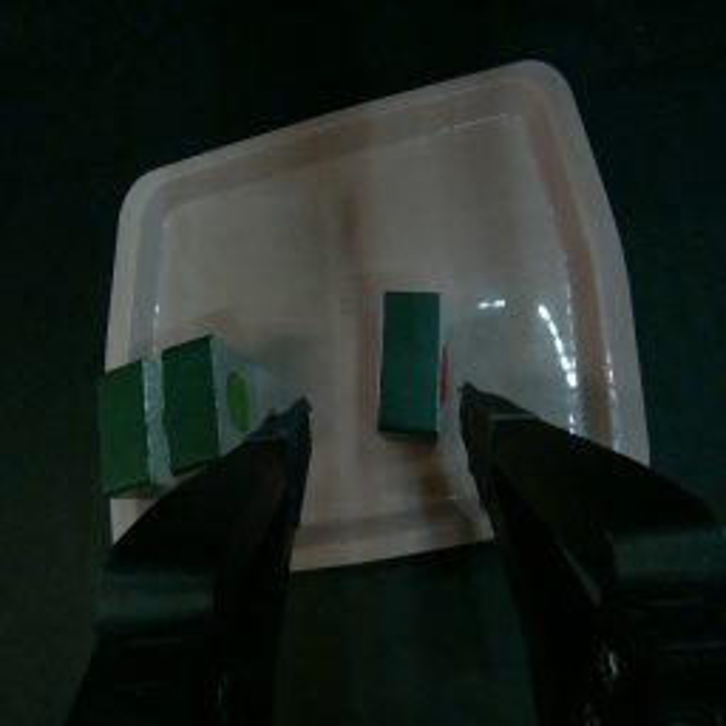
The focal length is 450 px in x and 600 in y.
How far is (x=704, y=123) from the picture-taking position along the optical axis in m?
0.205

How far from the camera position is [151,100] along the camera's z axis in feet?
0.905

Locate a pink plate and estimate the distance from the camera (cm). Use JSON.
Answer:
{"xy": [540, 216], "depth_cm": 20.9}

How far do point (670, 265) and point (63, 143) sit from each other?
0.350 metres

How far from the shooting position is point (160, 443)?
193 millimetres

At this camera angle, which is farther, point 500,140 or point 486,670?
point 500,140

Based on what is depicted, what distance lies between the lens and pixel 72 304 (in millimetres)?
258

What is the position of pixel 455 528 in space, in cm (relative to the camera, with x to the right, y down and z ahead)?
(3.9, 5.2, 18.6)

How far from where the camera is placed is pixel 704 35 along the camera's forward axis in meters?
0.213

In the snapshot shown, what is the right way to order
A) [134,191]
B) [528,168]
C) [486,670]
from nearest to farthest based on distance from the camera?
[486,670]
[528,168]
[134,191]

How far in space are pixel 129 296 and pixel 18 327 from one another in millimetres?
85

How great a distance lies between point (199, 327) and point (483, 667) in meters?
0.182

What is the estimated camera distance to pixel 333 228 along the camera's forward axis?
0.230m

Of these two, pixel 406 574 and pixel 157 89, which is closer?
pixel 406 574

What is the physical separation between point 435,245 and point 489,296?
1.27 inches

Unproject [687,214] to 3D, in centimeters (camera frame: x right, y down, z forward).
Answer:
(14.7, -5.1, 19.9)

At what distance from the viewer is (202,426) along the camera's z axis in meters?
0.189

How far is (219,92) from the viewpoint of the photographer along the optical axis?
0.266 m
